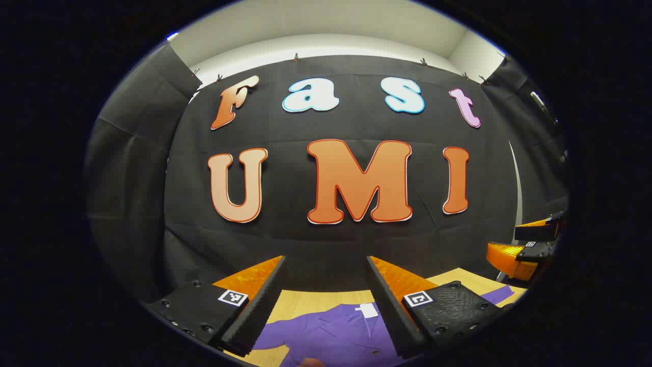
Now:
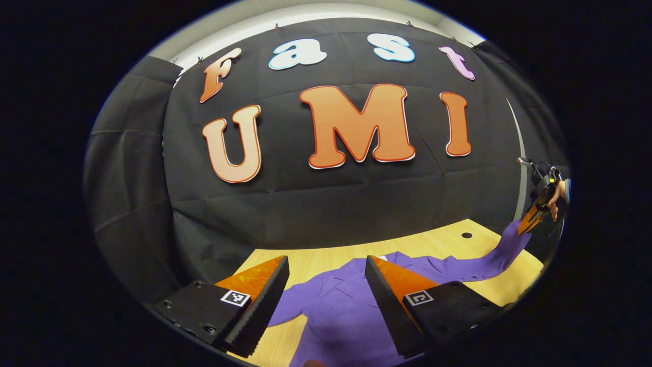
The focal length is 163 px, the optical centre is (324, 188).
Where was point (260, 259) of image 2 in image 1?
hidden
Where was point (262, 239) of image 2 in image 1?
hidden
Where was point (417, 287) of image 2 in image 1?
on the gripper
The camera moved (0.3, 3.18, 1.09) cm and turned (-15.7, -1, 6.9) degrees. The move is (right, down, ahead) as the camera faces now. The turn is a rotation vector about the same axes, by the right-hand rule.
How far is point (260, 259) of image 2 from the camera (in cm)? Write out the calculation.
Same point in image 1: hidden, so can't triangulate
Estimated depth ≈ 35.6 cm
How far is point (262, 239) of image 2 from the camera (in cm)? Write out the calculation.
Same point in image 1: hidden, so can't triangulate
Estimated depth ≈ 38.0 cm
